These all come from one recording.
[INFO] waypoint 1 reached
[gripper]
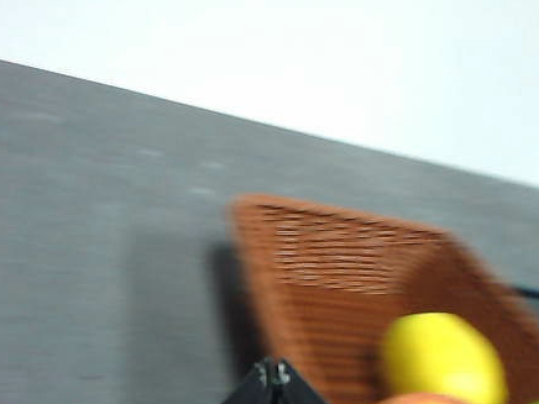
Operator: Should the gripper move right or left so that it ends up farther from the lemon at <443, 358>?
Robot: Left.
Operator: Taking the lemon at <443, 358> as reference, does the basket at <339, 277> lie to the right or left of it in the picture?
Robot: Left.
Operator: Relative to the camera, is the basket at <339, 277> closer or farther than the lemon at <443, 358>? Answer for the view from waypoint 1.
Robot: Farther.
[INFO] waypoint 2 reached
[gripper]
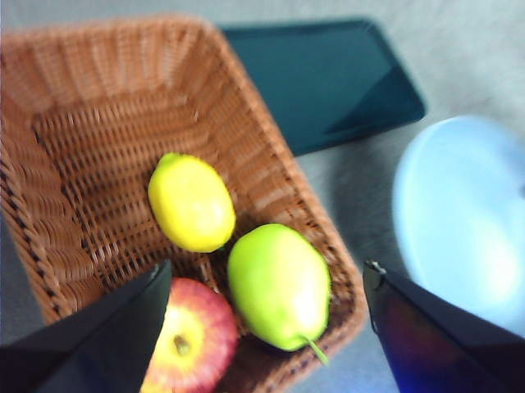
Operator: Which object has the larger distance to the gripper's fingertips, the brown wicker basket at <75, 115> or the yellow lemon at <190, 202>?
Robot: The brown wicker basket.
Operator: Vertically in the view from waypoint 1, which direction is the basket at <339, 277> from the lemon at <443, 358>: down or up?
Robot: Up.
